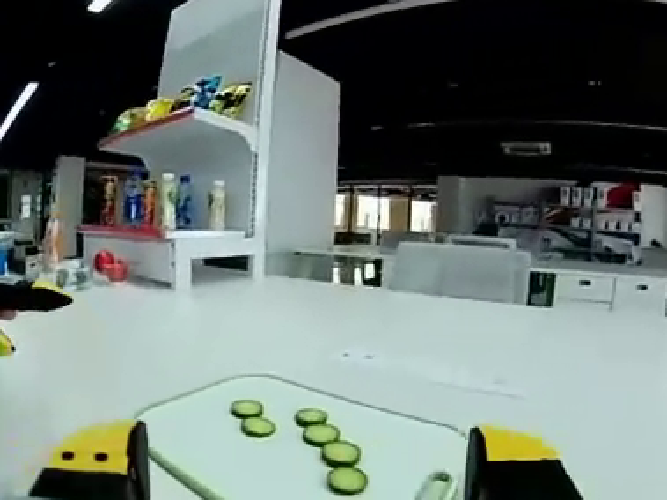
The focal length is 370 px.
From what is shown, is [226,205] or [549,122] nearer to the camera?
[226,205]

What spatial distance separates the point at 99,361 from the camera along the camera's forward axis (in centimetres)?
42.2

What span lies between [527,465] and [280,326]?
640mm

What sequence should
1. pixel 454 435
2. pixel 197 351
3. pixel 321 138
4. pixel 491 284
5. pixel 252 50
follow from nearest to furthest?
pixel 454 435, pixel 197 351, pixel 491 284, pixel 252 50, pixel 321 138

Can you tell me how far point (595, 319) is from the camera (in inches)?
29.45

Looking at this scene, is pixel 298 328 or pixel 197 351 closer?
pixel 197 351

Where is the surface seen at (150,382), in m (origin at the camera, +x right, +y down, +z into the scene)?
(-0.220, 0.162, 0.391)

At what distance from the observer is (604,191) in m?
4.612

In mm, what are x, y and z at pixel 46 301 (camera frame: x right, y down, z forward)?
(-284, 52, 286)

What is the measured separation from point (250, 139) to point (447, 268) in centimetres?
77.8

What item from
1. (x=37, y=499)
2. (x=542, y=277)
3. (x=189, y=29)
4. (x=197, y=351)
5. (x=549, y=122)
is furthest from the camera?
(x=549, y=122)

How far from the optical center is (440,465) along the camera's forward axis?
262 mm

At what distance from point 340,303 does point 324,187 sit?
2742 millimetres

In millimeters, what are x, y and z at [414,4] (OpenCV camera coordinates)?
(651, -1886, 2364)

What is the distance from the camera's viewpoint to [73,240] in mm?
5878

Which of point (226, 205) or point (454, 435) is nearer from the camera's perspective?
point (454, 435)

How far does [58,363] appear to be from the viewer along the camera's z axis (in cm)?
39.0

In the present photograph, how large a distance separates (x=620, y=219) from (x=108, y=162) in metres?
8.991

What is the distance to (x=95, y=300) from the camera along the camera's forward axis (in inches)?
30.17

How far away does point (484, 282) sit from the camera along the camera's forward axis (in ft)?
3.430

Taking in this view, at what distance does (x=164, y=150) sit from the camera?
1.354 m

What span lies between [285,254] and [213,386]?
268.0 cm

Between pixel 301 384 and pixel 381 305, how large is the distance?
53.5 cm
